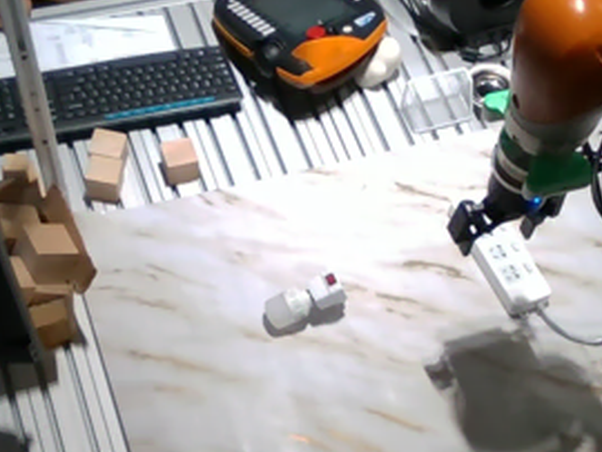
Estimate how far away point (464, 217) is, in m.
1.239
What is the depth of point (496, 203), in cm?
123.4
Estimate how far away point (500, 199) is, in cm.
121.4
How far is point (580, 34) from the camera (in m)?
0.944
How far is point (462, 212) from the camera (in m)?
1.242
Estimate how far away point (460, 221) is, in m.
1.251
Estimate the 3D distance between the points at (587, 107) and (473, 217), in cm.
24.7
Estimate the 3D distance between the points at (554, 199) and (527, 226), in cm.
7.2
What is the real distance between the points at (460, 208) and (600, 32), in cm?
33.7
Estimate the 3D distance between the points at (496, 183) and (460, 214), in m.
0.066
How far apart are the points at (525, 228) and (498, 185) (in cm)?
15.3
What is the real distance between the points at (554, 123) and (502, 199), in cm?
17.0
